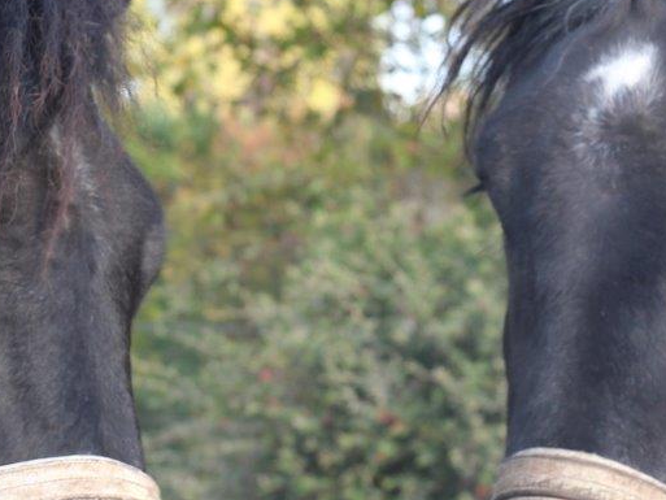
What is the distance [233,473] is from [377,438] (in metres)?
0.59

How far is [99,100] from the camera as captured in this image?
8.33 ft

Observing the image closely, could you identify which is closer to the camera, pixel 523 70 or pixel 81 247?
pixel 81 247

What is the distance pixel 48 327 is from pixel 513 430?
2.48 feet

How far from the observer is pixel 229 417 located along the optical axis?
5.86m

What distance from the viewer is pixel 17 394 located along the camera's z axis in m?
2.22

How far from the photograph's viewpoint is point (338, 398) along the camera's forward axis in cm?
534

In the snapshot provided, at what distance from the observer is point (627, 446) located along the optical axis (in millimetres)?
2399

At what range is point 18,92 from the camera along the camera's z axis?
7.53 ft

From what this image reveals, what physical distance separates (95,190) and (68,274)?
172 mm

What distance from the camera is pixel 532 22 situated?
288 centimetres

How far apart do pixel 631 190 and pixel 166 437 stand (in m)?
3.61

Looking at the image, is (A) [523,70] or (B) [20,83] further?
(A) [523,70]

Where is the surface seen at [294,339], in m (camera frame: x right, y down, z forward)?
(-0.13, 0.30, 5.54)

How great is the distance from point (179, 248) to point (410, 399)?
243 cm

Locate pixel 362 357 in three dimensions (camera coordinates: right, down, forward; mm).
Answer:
(97, 354, 5504)

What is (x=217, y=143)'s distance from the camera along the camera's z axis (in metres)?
7.90

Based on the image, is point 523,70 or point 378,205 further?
point 378,205

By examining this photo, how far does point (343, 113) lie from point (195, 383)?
1.60 meters

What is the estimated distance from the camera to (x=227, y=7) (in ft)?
24.6

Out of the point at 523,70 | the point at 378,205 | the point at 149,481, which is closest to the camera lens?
the point at 149,481

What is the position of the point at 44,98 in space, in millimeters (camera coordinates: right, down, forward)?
(-399, -210, 2315)

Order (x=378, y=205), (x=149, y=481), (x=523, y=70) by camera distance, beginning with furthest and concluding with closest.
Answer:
1. (x=378, y=205)
2. (x=523, y=70)
3. (x=149, y=481)
